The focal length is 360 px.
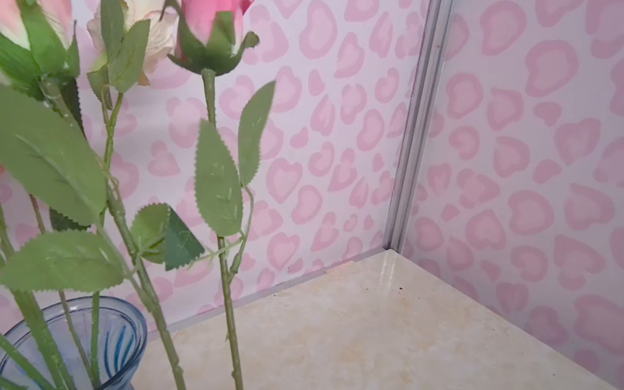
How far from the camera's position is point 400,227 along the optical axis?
0.82 m

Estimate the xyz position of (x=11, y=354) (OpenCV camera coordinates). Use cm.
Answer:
(-19.1, 9.4, 19.3)

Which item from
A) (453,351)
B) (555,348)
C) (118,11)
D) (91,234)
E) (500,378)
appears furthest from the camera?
(555,348)

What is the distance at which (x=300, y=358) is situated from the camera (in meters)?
0.50

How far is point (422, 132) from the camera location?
75.9 centimetres

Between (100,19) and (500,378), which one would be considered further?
(500,378)

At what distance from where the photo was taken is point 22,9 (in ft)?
0.50

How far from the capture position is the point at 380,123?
2.351 ft

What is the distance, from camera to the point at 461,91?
704mm

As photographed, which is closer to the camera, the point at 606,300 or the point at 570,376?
the point at 570,376

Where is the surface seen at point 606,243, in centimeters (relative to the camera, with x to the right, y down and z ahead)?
(41.9, 7.1, 57.4)

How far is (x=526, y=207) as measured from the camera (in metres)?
0.65

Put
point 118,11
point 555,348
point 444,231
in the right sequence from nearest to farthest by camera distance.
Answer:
point 118,11, point 555,348, point 444,231

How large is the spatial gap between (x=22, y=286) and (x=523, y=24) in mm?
707

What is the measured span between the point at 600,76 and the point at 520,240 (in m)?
0.25

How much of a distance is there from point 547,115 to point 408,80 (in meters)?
0.23

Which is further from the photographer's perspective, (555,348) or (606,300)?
(555,348)

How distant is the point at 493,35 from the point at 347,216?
14.44 inches

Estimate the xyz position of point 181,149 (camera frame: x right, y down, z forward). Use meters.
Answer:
(-0.187, -0.058, 0.491)

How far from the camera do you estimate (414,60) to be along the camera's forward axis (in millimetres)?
718

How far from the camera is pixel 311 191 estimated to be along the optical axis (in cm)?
66.4

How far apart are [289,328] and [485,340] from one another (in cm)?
30.7

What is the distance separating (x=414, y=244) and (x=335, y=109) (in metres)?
0.36
